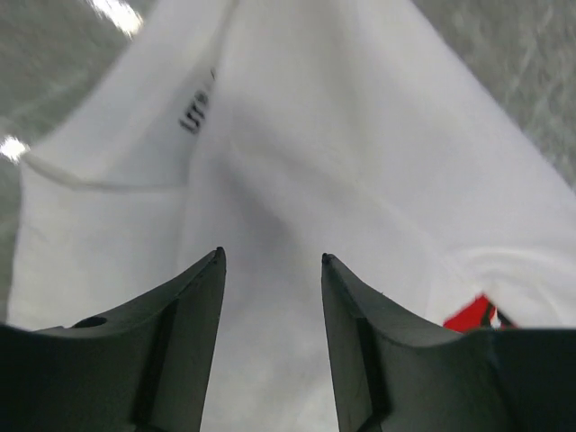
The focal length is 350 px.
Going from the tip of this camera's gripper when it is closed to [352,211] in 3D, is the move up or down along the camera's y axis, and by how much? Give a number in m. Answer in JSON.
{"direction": "up", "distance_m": 0.022}

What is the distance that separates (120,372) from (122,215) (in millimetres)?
148

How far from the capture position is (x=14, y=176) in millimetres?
168

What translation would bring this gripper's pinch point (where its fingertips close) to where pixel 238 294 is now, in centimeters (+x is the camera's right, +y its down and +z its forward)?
(-2.5, 3.1, 7.7)

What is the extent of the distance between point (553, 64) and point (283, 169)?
0.211m

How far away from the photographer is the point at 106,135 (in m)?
0.175

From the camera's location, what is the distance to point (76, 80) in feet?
0.536

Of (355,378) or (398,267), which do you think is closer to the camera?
(355,378)

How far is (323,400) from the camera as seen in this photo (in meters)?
0.284

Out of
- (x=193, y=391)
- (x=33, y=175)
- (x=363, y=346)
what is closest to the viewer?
(x=363, y=346)

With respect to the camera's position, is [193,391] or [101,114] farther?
[101,114]

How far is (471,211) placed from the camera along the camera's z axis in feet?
0.867

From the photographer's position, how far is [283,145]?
0.205m

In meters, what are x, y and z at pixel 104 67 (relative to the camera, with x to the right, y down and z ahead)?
(-0.086, -0.071, 0.165)

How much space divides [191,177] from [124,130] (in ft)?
0.133

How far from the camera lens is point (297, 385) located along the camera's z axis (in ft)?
0.885

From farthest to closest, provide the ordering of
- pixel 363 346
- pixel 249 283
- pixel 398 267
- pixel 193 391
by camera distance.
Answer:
pixel 398 267
pixel 249 283
pixel 193 391
pixel 363 346

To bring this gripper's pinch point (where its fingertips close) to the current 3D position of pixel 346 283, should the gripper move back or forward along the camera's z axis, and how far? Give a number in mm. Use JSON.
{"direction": "back", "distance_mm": 43}

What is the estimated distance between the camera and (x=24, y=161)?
16.8 centimetres

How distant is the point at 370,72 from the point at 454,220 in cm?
12.8

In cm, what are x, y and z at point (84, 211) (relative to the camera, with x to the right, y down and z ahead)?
(-10.6, -0.4, 18.3)

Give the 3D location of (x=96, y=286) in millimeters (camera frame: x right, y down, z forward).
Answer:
(-107, 39, 198)

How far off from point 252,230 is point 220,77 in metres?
0.088

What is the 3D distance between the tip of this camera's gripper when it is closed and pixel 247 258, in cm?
7.4

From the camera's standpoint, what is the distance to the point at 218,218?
20.6cm

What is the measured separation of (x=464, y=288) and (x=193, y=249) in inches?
8.67

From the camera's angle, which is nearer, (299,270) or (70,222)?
(70,222)
